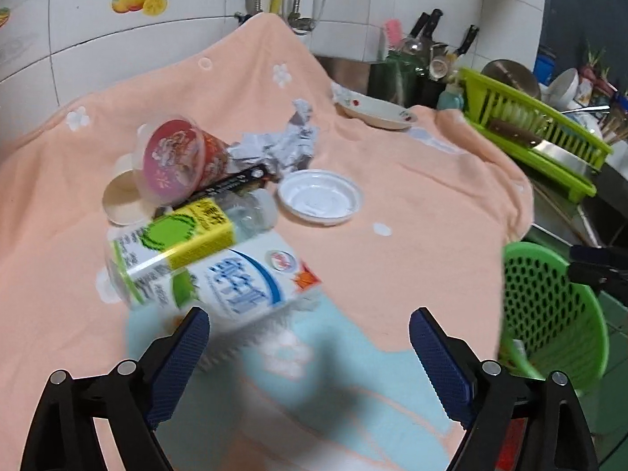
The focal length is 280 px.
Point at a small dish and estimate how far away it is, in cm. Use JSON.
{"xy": [318, 196], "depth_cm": 31.1}
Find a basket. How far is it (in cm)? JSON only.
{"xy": [491, 99], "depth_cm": 43.0}
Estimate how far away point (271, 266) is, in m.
0.192
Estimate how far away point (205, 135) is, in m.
0.240
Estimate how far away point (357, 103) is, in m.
0.601
